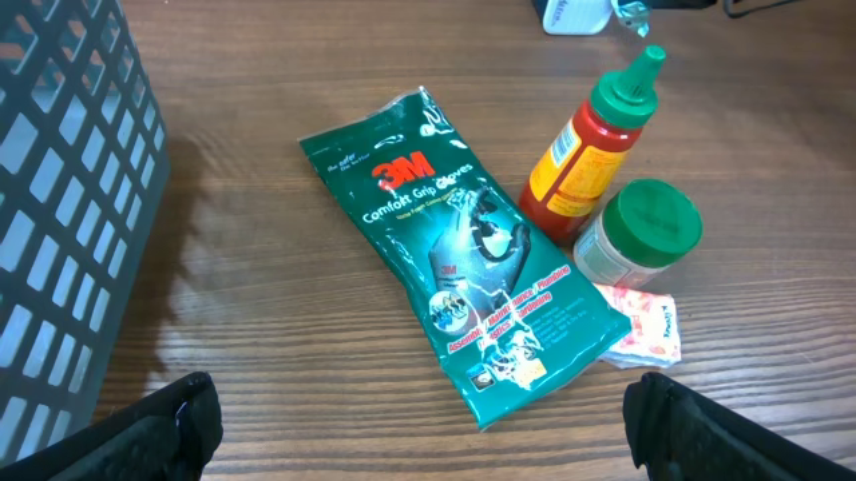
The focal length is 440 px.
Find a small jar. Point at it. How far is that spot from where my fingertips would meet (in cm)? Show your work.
Where the fingertips would meet: pixel (425, 395), depth: about 9.5 cm
Small jar: pixel (646, 229), depth: about 30.9 cm
Ahead = object depth - fingertip depth = 30.9 - 9.5 = 21.4 cm
Right of the fingertips: about 15.6 cm
Down from the fingertips: about -4.3 cm
Distance = sqrt(ahead^2 + right^2 + down^2) = sqrt(21.4^2 + 15.6^2 + (-4.3)^2) = 26.8 cm
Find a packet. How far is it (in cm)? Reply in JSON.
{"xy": [522, 325], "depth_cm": 31.9}
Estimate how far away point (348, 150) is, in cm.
39.6
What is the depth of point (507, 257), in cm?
34.6
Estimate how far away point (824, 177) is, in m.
0.48
